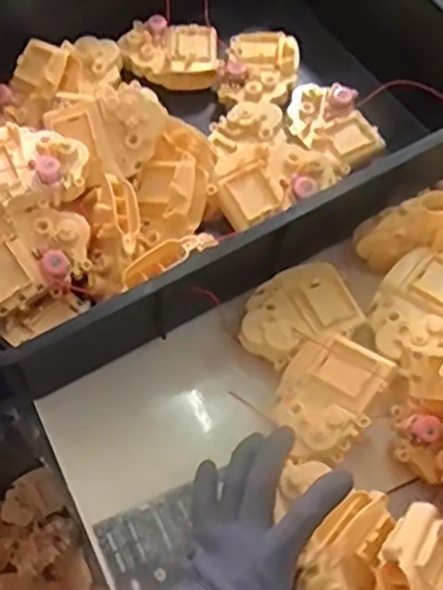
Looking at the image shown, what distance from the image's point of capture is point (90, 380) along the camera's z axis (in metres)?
0.55

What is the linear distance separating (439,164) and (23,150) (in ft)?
1.12

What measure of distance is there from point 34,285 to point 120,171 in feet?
0.42

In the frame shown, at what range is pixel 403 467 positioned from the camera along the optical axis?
1.714ft

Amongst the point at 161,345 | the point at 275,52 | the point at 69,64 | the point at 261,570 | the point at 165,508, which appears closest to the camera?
the point at 261,570

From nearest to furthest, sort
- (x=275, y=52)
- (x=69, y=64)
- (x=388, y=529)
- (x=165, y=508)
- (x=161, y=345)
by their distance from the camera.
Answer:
(x=388, y=529), (x=165, y=508), (x=161, y=345), (x=69, y=64), (x=275, y=52)

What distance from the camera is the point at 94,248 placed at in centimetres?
54.2

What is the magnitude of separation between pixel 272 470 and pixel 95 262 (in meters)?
0.22

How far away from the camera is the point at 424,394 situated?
0.51 meters

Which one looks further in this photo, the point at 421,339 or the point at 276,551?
the point at 421,339

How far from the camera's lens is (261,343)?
54.1 centimetres

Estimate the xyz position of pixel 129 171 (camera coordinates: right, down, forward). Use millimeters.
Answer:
(-78, -101, 576)

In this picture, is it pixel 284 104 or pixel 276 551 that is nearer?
pixel 276 551

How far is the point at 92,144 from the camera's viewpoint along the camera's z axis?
21.95 inches

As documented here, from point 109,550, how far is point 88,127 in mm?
339

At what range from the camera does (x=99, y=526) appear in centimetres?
47.9

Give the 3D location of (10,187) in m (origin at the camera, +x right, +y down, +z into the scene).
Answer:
(-0.159, -0.080, 0.508)

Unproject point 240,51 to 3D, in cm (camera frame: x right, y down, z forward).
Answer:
(1.6, -23.7, 70.3)

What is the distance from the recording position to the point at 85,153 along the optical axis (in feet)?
1.77

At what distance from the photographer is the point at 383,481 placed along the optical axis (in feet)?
1.71

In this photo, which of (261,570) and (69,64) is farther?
(69,64)

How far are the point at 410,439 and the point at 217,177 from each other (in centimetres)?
25.2

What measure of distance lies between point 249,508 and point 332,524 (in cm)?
6.0
